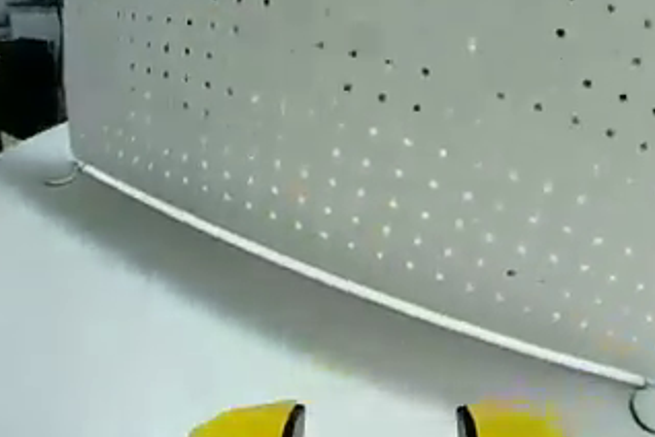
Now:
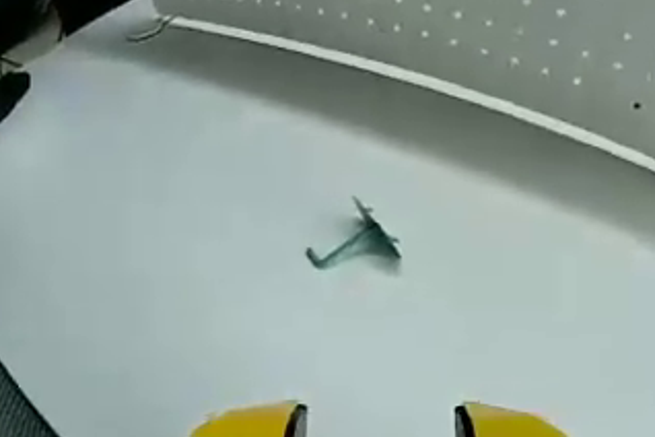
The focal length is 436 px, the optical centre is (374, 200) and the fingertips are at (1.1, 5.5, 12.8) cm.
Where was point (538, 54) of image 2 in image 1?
[441, 237]
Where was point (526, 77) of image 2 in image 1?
[427, 260]
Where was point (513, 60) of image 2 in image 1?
[415, 241]
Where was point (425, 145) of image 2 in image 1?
[311, 339]
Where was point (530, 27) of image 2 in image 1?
[434, 211]
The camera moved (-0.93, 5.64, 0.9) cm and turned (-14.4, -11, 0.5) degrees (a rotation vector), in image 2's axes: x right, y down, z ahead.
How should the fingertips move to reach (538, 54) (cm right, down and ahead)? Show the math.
In image 1: (441, 237)
Lens distortion: too large to triangulate
Depth ≈ 30.3 cm
Right of the camera ≈ 12.6 cm
Down from the camera ≈ -11.2 cm
Offset = (right, down, depth) − fingertips = (12.6, -11.2, 30.3) − (1.1, 5.5, 12.8) = (11.5, -16.7, 17.5) cm
Between the fingers? no
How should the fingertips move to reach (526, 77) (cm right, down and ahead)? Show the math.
In image 1: (427, 260)
Lens distortion: too large to triangulate
Depth ≈ 32.1 cm
Right of the camera ≈ 12.0 cm
Down from the camera ≈ -9.8 cm
Offset = (right, down, depth) − fingertips = (12.0, -9.8, 32.1) − (1.1, 5.5, 12.8) = (10.9, -15.3, 19.3) cm
Between the fingers? no
